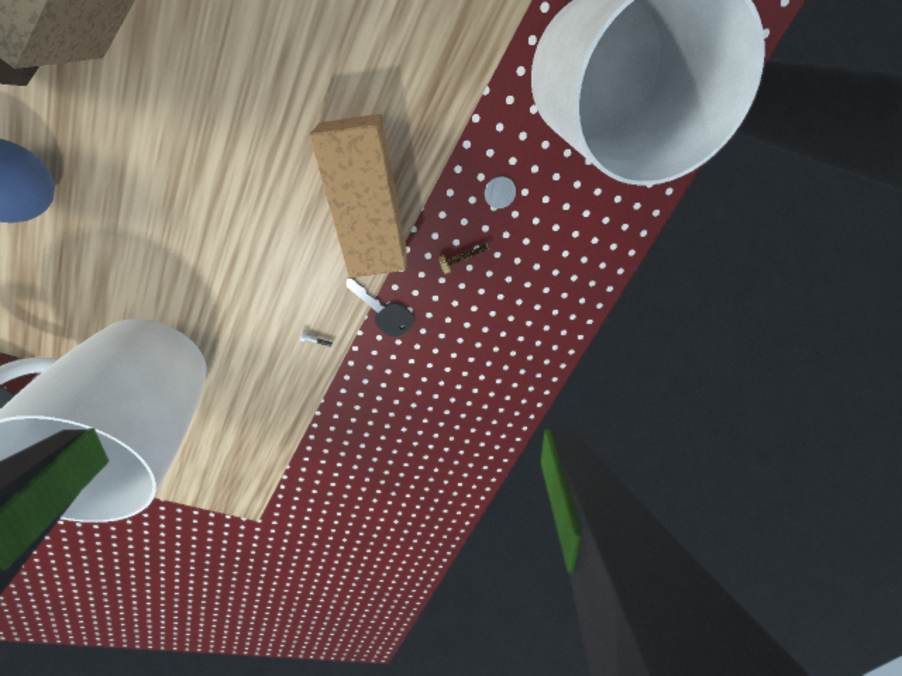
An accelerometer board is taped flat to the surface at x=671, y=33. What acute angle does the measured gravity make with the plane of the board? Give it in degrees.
1 degree

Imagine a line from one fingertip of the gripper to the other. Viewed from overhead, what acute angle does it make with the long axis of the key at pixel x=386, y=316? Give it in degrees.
49 degrees

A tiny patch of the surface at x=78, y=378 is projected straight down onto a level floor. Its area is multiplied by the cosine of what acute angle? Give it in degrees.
88 degrees

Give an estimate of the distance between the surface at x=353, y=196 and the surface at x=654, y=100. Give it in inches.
7 inches

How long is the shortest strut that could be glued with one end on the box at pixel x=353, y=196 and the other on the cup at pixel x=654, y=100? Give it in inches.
3 inches

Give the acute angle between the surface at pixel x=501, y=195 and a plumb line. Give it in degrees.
90 degrees

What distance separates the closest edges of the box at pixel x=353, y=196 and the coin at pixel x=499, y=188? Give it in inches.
2 inches

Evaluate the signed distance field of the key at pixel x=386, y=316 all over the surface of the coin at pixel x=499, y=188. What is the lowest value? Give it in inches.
4 inches

